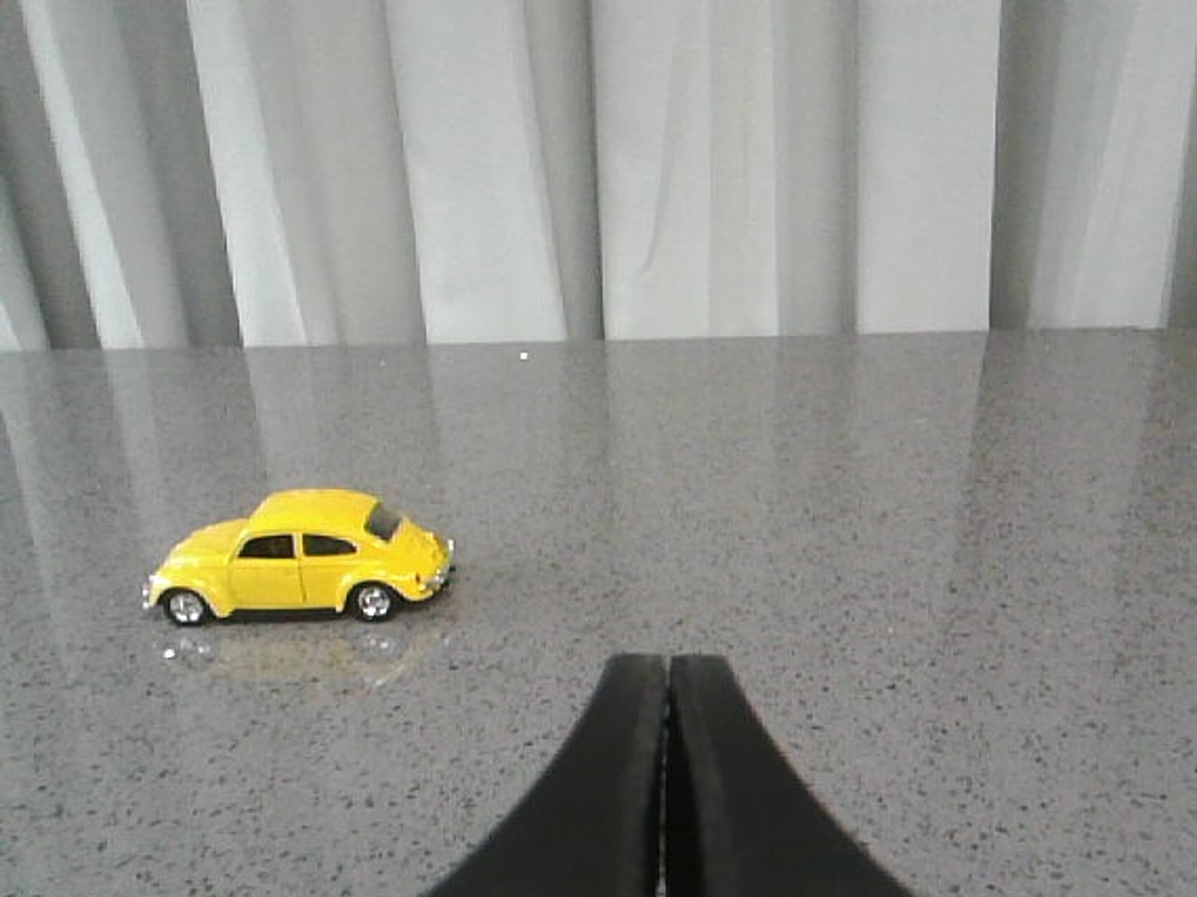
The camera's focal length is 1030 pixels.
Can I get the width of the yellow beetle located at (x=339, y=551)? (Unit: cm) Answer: 4.6cm
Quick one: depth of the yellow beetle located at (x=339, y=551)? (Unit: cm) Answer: 38.5cm
